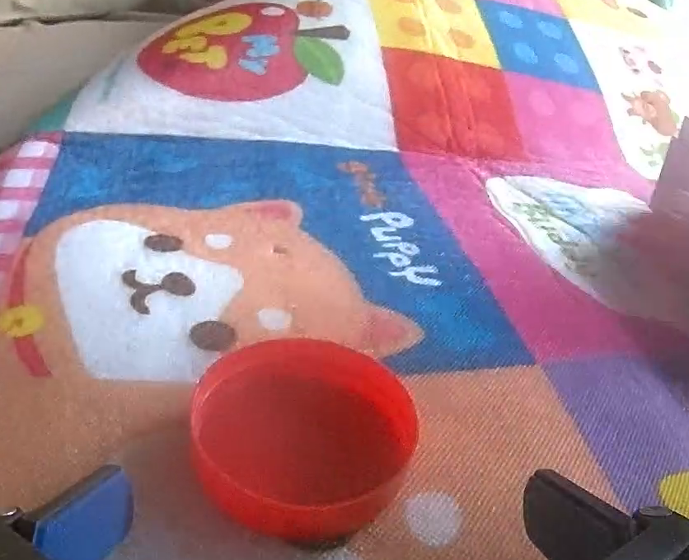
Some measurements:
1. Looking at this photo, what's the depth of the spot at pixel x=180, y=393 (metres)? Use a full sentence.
Along the camera's viewing axis, the spot at pixel x=180, y=393 is 0.178m out.
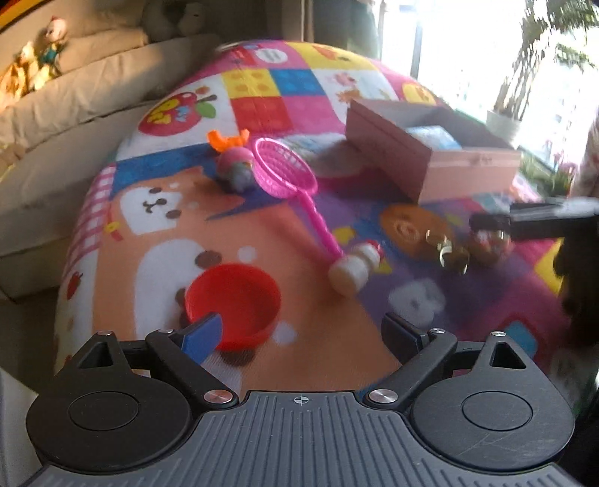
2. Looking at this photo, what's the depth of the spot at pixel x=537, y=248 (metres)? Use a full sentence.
Along the camera's viewing axis, the spot at pixel x=537, y=248 is 0.243m out.
